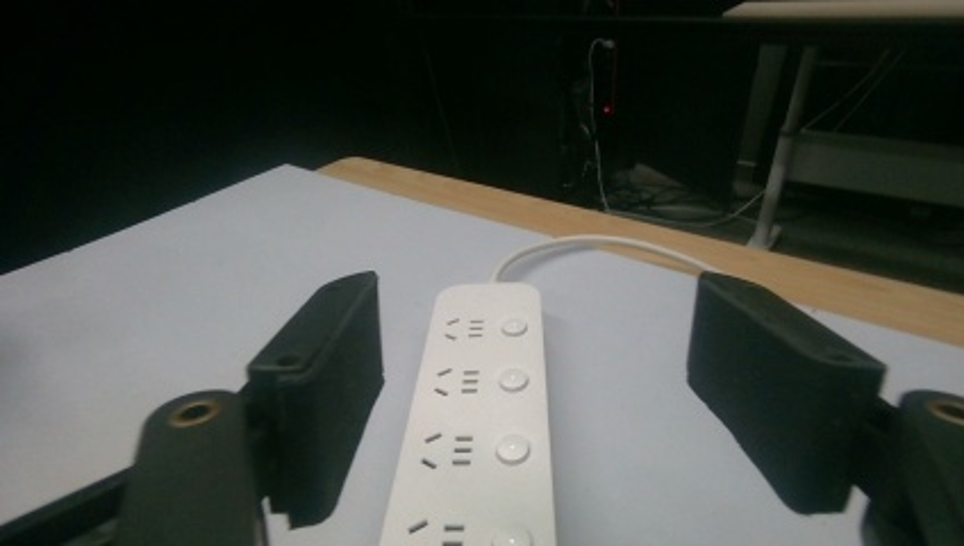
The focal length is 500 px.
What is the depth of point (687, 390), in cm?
27.8
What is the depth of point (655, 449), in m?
0.25
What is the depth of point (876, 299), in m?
0.35
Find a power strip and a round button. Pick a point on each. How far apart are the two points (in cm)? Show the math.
Power strip: pixel (474, 474), depth ~ 21.0 cm
Round button: pixel (512, 447), depth ~ 21.7 cm
Difference across the image ~ 1.9 cm
Depth difference = 21.7 - 21.0 = 0.7 cm
Total distance = sqrt(difference across the image**2 + depth difference**2) = sqrt(1.9**2 + 0.7**2) = 2.0 cm
